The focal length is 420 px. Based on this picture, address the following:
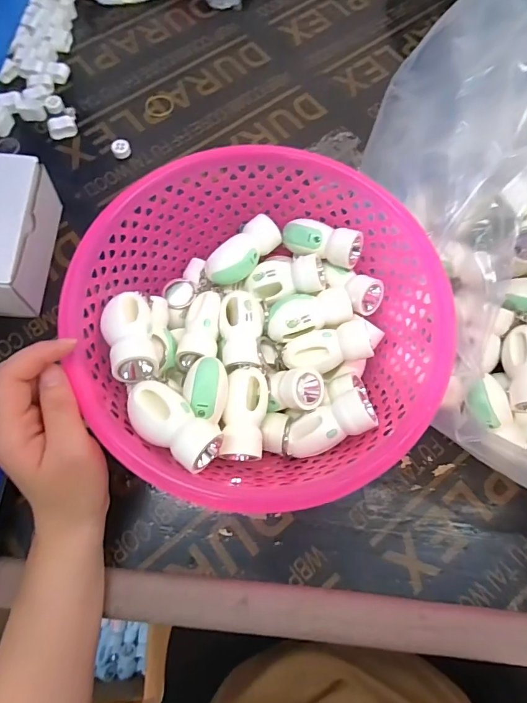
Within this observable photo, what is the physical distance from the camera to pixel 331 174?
0.322m

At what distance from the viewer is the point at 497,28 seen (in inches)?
12.02

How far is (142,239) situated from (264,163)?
0.113 meters

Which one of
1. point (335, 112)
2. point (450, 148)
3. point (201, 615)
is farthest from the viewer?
point (335, 112)

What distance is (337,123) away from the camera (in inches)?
17.91

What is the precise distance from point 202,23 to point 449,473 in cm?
56.0

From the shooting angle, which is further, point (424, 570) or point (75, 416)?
point (424, 570)

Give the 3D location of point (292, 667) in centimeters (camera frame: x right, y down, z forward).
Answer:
(2.6, 27.7, 36.8)

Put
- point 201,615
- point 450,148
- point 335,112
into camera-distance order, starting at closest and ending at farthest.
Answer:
point 201,615
point 450,148
point 335,112

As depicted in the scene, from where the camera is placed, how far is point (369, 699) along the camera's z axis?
0.338 metres

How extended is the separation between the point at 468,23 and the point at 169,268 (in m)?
0.297

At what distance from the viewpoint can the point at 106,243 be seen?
0.301 meters

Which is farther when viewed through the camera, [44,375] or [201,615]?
[201,615]

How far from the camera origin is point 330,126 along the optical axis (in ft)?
1.485

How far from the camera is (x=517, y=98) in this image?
29.4 cm

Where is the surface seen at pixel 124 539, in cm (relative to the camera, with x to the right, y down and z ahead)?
(-10.6, 14.3, 32.1)

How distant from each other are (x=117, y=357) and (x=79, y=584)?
0.147 m

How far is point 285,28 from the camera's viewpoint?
498 mm

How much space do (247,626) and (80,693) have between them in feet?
0.374

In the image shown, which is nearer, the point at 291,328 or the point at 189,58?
the point at 291,328

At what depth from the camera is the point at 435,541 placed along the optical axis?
32.9cm

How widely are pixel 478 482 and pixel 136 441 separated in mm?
272

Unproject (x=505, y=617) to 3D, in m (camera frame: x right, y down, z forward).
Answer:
(0.177, 0.194, 0.307)
